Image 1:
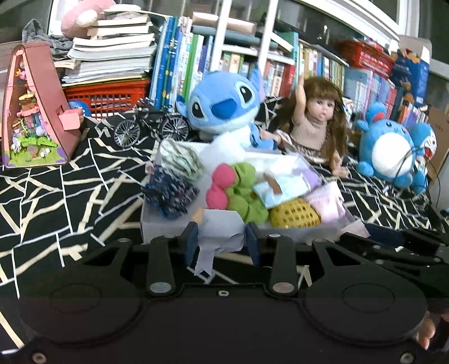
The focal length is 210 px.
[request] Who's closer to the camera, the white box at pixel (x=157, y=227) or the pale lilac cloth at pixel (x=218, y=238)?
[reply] the pale lilac cloth
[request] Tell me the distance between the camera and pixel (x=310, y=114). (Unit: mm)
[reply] 460 mm
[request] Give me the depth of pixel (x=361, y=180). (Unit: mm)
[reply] 484 mm
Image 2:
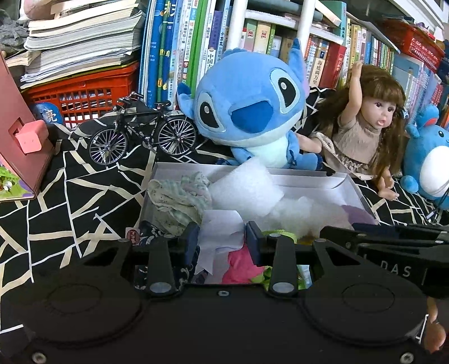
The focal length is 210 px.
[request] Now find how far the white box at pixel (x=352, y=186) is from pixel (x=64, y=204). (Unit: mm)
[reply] 429 mm
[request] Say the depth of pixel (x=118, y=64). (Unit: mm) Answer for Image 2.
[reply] 223 mm
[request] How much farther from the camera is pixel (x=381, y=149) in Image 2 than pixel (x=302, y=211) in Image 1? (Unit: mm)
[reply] 49 mm
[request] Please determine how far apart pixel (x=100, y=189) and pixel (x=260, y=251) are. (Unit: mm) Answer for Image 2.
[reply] 245 mm
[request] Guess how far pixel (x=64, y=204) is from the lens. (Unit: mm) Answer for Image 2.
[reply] 221 mm
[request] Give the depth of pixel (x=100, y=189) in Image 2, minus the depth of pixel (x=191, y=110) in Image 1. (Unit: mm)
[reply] -148 mm
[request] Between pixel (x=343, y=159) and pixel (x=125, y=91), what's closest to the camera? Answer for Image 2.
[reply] pixel (x=125, y=91)
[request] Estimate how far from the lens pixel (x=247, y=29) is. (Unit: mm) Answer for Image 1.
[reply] 437 mm
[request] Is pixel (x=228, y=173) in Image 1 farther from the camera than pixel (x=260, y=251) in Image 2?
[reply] yes
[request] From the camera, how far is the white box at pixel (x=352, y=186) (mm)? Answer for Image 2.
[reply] 293 mm
